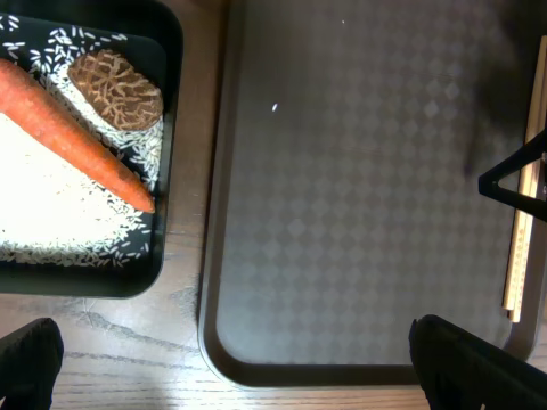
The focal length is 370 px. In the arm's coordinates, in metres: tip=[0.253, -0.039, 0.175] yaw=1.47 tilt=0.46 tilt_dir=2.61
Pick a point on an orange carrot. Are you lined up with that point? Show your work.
Orange carrot: pixel (18, 96)
Going straight down, the gripper lands at: (186, 240)
Error right in the image ≈ -0.103 m
Error up in the image ≈ 0.094 m
Image right, in the arm's axes = (cos(yaw), sin(yaw)) = (cos(1.47), sin(1.47)) = (0.101, 0.995)
Image up, in the arm's axes = (-sin(yaw), cos(yaw)) = (-0.995, 0.101)
Move = error right · image right + error up · image up = -0.103 · (0.101, 0.995) + 0.094 · (-0.995, 0.101) = (-0.104, -0.093) m
New position = tip + move = (0.253, -0.039) + (-0.104, -0.093) = (0.149, -0.132) m
Length of the move = √((-0.104)² + (-0.093)²) = 0.140 m
Lined up (within 0.02 m)? 0.140 ≥ 0.02, so no
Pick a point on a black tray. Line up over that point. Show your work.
Black tray: pixel (137, 18)
Going straight down, the gripper lands at: (186, 240)
Error right in the image ≈ -0.034 m
Error up in the image ≈ 0.152 m
Image right, in the arm's axes = (cos(yaw), sin(yaw)) = (cos(1.47), sin(1.47)) = (0.101, 0.995)
Image up, in the arm's axes = (-sin(yaw), cos(yaw)) = (-0.995, 0.101)
Move = error right · image right + error up · image up = -0.034 · (0.101, 0.995) + 0.152 · (-0.995, 0.101) = (-0.155, -0.018) m
New position = tip + move = (0.253, -0.039) + (-0.155, -0.018) = (0.098, -0.057) m
Length of the move = √((-0.155)² + (-0.018)²) = 0.156 m
Lined up already (within 0.02 m)? 0.156 ≥ 0.02, so no
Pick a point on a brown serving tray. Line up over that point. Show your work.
Brown serving tray: pixel (360, 237)
Going straight down, the gripper lands at: (186, 240)
Error right in the image ≈ 0.141 m
Error up in the image ≈ 0.000 m
Image right, in the arm's axes = (cos(yaw), sin(yaw)) = (cos(1.47), sin(1.47)) = (0.101, 0.995)
Image up, in the arm's axes = (-sin(yaw), cos(yaw)) = (-0.995, 0.101)
Move = error right · image right + error up · image up = 0.141 · (0.101, 0.995) + 0.000 · (-0.995, 0.101) = (0.014, 0.140) m
New position = tip + move = (0.253, -0.039) + (0.014, 0.140) = (0.267, 0.101) m
Length of the move = √(0.014² + 0.140²) = 0.141 m
Lined up already (within 0.02 m)? 0.141 ≥ 0.02, so no
